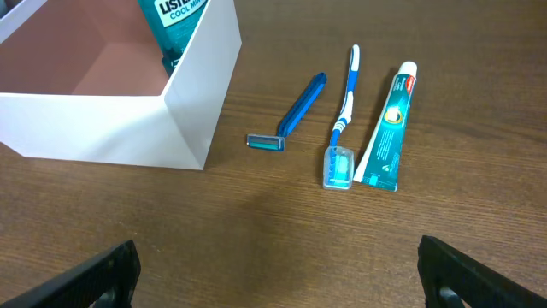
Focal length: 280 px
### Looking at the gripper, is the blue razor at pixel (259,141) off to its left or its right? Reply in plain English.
I'd say left.

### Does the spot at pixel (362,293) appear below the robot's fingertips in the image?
Yes.

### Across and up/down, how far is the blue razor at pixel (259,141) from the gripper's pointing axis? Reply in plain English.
The in-plane displacement from the gripper axis to the blue razor at pixel (259,141) amounts to 0.01 m to the left and 0.03 m down.

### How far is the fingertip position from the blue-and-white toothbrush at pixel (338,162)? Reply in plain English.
About 0.15 m.

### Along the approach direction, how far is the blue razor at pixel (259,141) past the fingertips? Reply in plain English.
Approx. 0.17 m.

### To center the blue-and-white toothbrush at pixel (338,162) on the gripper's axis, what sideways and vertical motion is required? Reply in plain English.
Shift 0.06 m to the right and 0.03 m down.

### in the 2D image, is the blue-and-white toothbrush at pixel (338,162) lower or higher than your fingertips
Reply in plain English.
The blue-and-white toothbrush at pixel (338,162) is higher in the 2D image.

